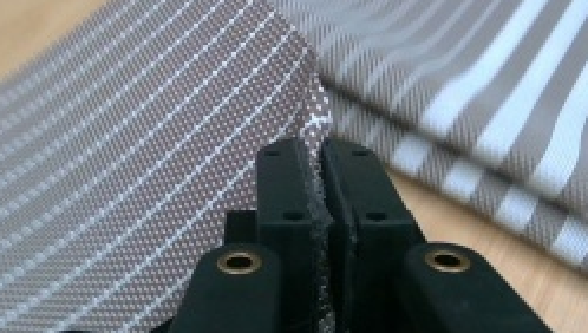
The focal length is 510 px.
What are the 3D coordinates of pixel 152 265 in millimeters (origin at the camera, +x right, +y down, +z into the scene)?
(-50, 35, 177)

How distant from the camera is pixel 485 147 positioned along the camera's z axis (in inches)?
7.74

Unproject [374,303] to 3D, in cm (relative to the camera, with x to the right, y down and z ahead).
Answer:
(1.4, 2.3, 8.6)

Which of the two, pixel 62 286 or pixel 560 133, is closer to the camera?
pixel 62 286

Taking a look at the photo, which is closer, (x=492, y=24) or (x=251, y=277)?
(x=251, y=277)

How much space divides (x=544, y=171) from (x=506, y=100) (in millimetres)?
60

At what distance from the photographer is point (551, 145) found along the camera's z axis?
19.5 centimetres

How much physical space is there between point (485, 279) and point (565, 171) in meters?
0.14

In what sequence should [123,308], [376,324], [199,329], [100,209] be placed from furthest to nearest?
1. [100,209]
2. [123,308]
3. [376,324]
4. [199,329]

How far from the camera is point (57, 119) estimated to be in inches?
8.85

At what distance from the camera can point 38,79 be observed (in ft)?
0.78

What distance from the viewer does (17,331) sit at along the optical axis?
0.546 feet

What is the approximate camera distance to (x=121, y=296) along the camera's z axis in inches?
6.80

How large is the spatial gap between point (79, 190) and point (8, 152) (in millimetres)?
41

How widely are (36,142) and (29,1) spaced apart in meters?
0.11

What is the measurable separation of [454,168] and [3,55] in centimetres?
21.9

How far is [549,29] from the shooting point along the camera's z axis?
0.29 metres

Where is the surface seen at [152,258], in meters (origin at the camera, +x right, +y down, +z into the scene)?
(-0.050, 0.033, 0.178)

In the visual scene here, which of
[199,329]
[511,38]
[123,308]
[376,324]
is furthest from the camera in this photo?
[511,38]

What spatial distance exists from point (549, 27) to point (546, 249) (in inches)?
6.12

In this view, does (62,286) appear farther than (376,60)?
No

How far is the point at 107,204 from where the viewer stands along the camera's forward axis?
197 millimetres

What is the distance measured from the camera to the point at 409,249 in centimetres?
8.1
